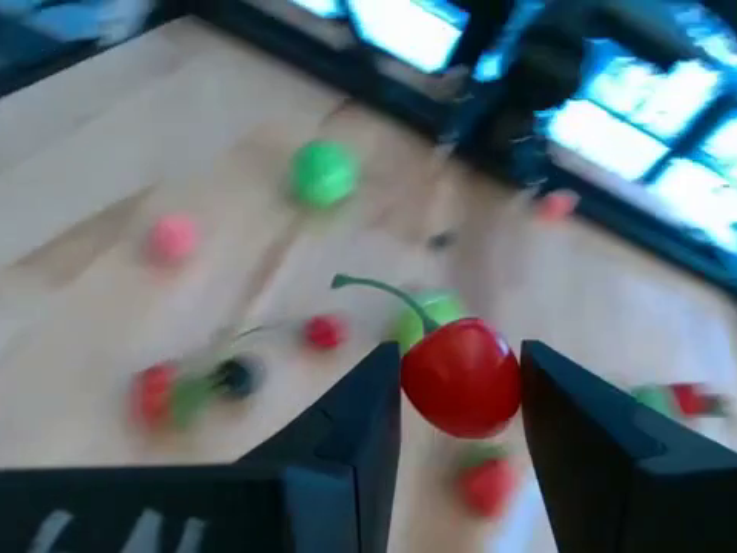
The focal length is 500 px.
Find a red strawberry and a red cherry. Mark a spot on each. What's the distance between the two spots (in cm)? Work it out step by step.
Red strawberry: at (487, 483), depth ≈ 29.4 cm
Red cherry: at (326, 332), depth ≈ 31.0 cm
Offset in the image plane ≈ 13.0 cm
Depth offset = 31.0 - 29.4 = 1.6 cm
Total distance = √(offset in the image plane² + depth offset²) = √(13.0² + 1.6²) = 13.1 cm
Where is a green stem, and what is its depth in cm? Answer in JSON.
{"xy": [343, 281], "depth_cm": 35.8}
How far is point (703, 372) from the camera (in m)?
0.470
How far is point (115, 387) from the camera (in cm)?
25.2
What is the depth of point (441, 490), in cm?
28.6
